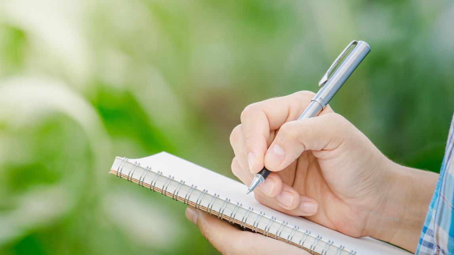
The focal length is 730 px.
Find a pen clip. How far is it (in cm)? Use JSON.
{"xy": [336, 63], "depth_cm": 51.4}
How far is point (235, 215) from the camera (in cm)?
46.0
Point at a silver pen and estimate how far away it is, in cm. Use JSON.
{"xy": [326, 89], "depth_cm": 51.8}
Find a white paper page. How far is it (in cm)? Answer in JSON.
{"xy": [249, 200], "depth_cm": 50.4}
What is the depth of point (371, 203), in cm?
52.5
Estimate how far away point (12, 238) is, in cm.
66.1
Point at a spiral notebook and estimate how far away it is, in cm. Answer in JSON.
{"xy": [262, 215], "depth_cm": 46.0}
